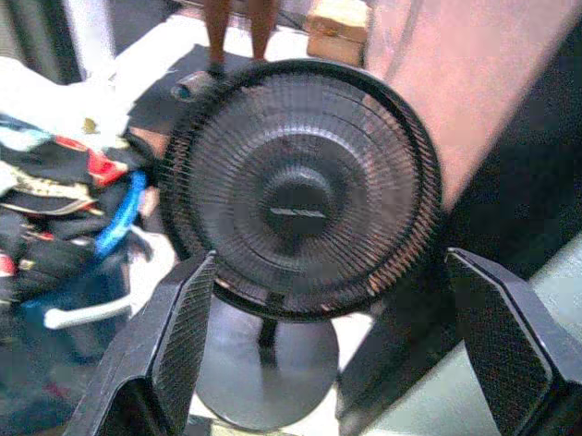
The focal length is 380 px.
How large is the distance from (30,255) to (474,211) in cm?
40.0

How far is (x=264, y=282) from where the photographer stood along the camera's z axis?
518 millimetres

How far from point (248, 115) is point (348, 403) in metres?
0.557

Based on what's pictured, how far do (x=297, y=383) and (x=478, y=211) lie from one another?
0.538 meters

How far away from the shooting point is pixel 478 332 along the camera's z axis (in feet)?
0.309

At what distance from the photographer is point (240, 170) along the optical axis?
44.8 centimetres

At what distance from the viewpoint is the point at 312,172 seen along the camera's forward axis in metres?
0.444

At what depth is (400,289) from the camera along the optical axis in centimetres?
49.8

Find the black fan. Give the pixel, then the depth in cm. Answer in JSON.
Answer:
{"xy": [297, 187], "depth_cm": 45.0}

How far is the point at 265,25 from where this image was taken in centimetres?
127.2

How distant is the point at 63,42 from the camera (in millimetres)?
1036

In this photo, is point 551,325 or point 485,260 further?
point 485,260

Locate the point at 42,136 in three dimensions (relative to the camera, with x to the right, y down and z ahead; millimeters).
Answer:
(-223, -73, 336)

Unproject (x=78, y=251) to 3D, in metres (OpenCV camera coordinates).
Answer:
(-0.166, 0.026, 0.295)

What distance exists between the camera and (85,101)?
368 millimetres

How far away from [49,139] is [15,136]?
1.17 inches

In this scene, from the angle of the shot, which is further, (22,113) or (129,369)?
(22,113)

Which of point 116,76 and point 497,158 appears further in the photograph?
point 116,76
